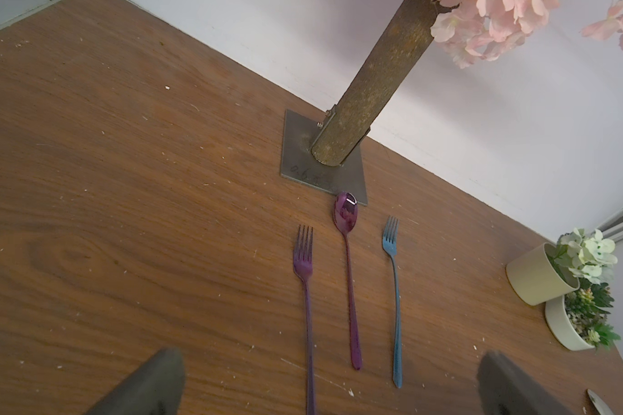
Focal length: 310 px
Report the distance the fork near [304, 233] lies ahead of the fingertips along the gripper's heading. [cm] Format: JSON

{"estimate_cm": 27.4}

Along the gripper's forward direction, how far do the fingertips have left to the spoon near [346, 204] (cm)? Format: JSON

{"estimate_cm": 32.7}

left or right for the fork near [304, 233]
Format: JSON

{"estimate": "left"}

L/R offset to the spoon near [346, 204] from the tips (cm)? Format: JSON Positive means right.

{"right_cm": 2.8}

